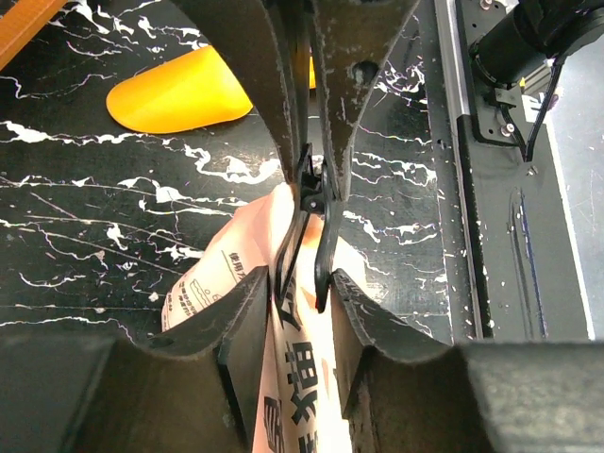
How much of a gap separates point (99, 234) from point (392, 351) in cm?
26.2

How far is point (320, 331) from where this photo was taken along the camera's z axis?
14.2 centimetres

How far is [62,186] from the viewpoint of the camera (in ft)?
0.891

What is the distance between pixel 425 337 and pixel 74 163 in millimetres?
291

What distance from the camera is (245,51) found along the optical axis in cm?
9.3

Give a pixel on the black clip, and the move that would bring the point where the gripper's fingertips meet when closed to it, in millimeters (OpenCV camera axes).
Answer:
(314,193), offset (7, -34, 2)

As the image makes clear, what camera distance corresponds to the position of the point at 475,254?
0.372m

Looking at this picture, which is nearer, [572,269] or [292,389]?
[292,389]

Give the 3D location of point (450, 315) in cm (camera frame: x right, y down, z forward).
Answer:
(14.1, 8.2, 35.0)

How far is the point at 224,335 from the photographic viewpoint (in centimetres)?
8.1

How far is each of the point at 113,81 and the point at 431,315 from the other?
341mm

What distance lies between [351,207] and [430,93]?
189 mm

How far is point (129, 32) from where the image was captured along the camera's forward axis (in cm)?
31.7

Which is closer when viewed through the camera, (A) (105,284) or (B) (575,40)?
(A) (105,284)

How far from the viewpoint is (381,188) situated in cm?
35.2

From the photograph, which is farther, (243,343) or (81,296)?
(81,296)

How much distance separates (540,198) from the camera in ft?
1.321

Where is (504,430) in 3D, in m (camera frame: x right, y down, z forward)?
(0.016, 0.016, 0.029)
